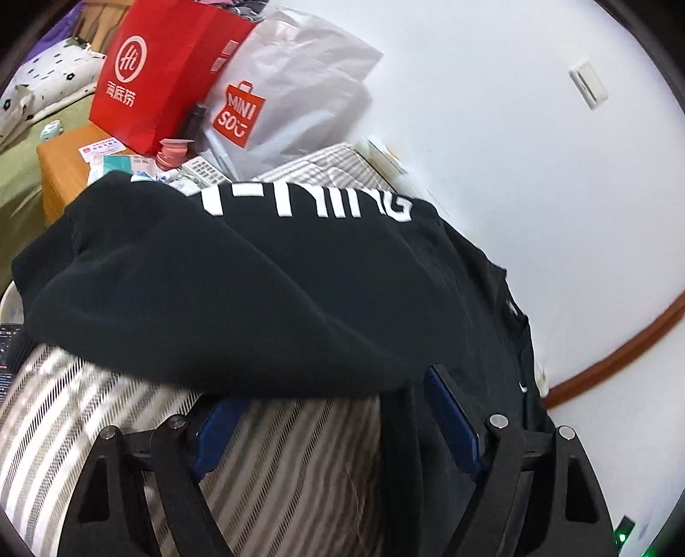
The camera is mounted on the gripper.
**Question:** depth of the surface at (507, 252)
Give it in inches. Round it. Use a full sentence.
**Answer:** In this image, the depth of the surface at (507, 252) is roughly 18 in.

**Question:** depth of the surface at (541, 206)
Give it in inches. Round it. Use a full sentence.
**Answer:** In this image, the depth of the surface at (541, 206) is roughly 15 in.

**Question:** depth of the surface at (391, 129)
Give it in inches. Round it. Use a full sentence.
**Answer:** In this image, the depth of the surface at (391, 129) is roughly 15 in.

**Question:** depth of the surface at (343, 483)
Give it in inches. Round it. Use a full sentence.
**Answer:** In this image, the depth of the surface at (343, 483) is roughly 4 in.

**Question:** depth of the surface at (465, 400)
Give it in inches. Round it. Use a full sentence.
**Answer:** In this image, the depth of the surface at (465, 400) is roughly 3 in.

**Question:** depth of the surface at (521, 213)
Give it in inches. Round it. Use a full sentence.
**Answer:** In this image, the depth of the surface at (521, 213) is roughly 16 in.

